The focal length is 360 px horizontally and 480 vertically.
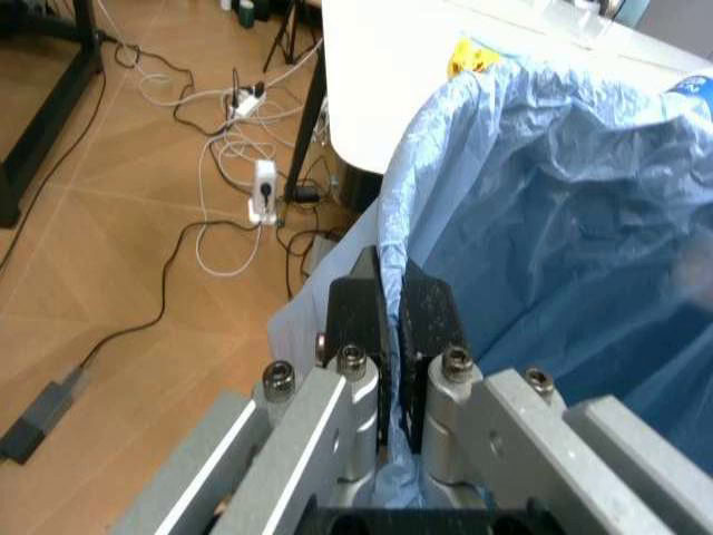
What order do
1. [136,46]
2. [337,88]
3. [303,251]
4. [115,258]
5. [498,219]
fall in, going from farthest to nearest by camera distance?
[136,46], [303,251], [115,258], [337,88], [498,219]

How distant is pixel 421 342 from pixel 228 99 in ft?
5.697

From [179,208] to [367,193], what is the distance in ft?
3.561

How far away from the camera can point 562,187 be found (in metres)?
0.181

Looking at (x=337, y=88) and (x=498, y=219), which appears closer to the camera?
(x=498, y=219)

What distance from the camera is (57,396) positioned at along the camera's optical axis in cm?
79.5

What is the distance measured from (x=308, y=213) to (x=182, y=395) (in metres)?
0.674

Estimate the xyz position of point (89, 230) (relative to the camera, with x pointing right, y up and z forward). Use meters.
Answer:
(-0.799, 0.086, 1.068)

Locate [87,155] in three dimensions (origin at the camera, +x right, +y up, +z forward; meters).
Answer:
(-0.918, 0.289, 1.216)

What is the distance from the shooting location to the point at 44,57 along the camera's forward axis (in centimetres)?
142.2

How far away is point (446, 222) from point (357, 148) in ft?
0.451

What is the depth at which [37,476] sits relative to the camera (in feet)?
2.413

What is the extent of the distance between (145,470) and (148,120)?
103.8 centimetres

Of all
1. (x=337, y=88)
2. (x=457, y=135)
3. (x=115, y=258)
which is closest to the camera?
(x=457, y=135)

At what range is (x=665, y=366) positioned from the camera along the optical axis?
0.195 meters

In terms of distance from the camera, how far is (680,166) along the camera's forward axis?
16.6 centimetres

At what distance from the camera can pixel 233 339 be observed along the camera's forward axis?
1.021m

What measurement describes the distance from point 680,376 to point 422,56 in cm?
32.3

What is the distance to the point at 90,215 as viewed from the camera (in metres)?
1.094

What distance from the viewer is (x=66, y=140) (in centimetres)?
122.1

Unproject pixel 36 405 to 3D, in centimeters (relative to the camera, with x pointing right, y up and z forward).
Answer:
(-69.6, -22.4, 77.2)

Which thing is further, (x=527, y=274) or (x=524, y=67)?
(x=527, y=274)

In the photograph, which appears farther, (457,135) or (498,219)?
(498,219)
